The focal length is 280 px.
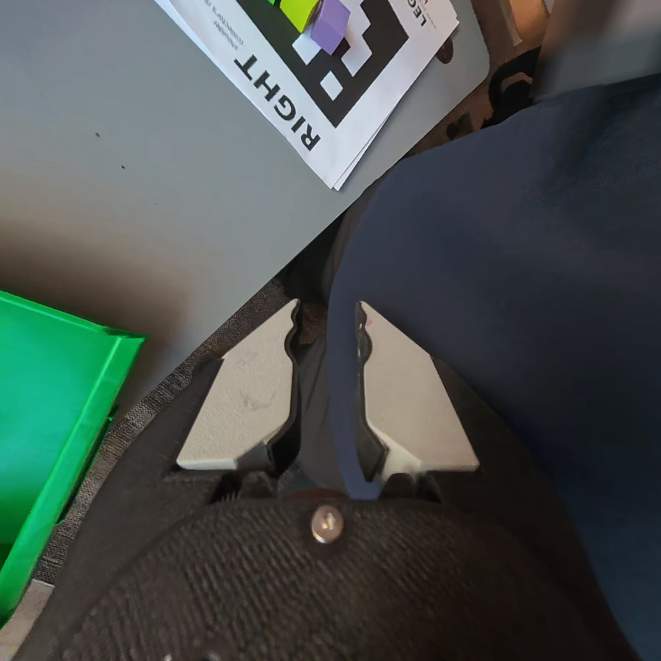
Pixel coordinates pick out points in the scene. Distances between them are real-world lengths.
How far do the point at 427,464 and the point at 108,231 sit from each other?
27.7cm

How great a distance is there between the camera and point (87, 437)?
187 mm

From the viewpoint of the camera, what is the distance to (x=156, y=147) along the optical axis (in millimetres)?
228

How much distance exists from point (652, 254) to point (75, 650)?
0.156 metres

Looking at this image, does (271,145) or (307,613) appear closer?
(307,613)

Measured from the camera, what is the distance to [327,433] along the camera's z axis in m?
0.222

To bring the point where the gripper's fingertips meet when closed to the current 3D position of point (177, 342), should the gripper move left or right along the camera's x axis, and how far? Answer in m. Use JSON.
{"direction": "left", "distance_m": 0.139}

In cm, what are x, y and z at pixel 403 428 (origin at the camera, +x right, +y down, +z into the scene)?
(1.9, 2.5, 7.2)

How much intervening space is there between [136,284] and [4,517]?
0.201 m

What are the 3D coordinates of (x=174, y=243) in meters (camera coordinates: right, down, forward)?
(-0.137, -0.076, 0.242)

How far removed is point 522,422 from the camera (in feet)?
0.332

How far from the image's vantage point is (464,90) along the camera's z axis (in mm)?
364

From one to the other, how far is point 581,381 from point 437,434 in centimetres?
6.1

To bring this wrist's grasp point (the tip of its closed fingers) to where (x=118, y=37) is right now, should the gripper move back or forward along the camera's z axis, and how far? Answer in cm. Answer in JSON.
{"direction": "forward", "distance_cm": 5.7}

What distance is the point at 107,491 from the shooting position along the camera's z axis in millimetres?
58

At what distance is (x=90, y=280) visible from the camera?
220 mm

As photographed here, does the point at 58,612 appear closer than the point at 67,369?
Yes

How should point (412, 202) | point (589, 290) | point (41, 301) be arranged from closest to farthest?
point (589, 290) < point (412, 202) < point (41, 301)

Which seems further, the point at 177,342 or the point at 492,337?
the point at 177,342

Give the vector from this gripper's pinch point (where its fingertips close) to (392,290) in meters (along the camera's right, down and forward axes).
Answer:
(0.034, -0.007, -0.002)

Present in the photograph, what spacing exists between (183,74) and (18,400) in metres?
0.288

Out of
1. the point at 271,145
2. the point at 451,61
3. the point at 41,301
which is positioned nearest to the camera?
the point at 41,301

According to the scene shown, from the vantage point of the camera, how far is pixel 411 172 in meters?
0.178

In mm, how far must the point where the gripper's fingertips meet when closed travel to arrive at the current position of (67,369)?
221

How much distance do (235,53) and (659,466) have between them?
0.371 metres

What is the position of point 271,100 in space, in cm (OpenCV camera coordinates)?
(-5.6, -21.7, 26.1)

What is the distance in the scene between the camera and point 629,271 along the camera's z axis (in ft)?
0.288
